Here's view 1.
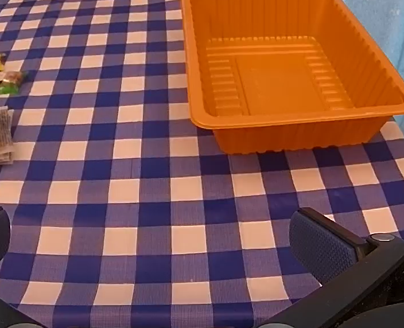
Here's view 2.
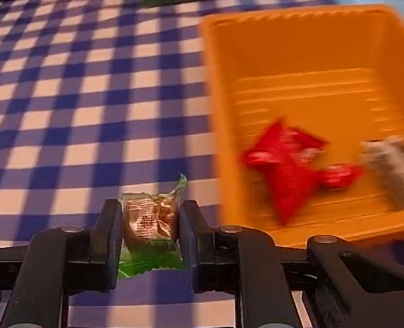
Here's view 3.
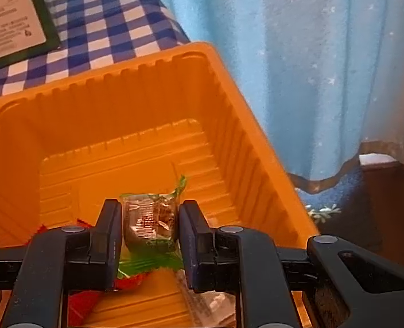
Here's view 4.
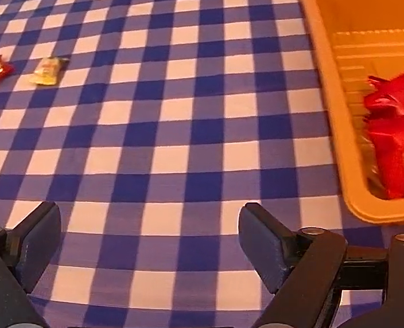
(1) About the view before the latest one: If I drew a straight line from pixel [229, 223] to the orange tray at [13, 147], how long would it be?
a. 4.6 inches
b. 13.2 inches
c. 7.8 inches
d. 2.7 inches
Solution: c
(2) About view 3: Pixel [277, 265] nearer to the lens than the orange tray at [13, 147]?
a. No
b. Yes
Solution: b
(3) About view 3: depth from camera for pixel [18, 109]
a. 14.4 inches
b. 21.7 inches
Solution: a
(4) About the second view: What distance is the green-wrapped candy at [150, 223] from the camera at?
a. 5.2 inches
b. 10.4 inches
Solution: a
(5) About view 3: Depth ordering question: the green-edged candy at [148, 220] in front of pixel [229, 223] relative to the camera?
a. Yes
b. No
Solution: a
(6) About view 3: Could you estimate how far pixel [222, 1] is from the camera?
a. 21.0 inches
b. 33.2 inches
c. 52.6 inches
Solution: b
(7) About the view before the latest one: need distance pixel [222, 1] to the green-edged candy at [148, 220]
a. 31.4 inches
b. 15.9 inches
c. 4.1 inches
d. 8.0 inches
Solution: a
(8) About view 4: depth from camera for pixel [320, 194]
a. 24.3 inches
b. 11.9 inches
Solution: b
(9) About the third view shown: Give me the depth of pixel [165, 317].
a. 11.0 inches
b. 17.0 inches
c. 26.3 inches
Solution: a
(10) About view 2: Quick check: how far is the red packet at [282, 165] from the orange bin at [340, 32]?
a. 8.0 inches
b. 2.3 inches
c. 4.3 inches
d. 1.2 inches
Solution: a
